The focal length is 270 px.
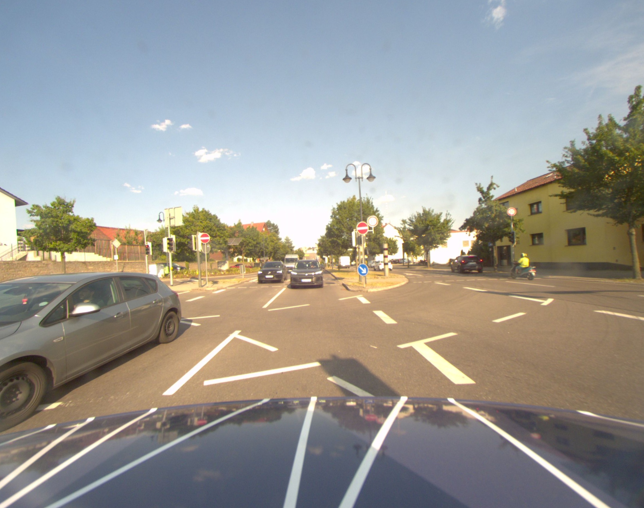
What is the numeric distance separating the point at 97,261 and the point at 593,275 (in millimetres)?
48122

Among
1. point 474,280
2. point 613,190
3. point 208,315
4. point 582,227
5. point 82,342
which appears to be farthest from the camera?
point 582,227

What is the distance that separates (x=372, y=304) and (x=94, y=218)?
2512cm

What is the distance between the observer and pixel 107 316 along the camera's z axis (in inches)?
148

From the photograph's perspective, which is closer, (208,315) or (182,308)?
(208,315)

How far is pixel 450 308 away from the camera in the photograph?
884 cm

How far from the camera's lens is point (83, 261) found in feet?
102

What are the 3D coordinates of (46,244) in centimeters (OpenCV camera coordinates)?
(-2080, -69, 1948)

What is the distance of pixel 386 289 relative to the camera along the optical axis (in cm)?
1389

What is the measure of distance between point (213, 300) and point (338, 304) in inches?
227

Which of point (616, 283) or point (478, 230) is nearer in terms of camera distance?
point (616, 283)

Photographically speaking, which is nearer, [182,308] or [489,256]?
[182,308]

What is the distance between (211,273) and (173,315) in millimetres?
28464

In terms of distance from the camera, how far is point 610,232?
18.7 metres

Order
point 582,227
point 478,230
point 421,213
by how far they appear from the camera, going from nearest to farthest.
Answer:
1. point 582,227
2. point 478,230
3. point 421,213

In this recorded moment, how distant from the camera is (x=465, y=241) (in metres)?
43.9

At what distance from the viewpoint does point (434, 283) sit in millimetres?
16789

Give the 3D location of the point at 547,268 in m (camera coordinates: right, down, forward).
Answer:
(18.95, 1.23, 23.06)

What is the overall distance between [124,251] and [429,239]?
43371mm

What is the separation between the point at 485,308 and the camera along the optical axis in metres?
8.66

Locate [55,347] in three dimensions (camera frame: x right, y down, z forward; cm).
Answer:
(-306, 107, 291)

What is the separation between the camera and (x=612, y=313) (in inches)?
296

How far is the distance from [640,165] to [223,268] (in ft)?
119
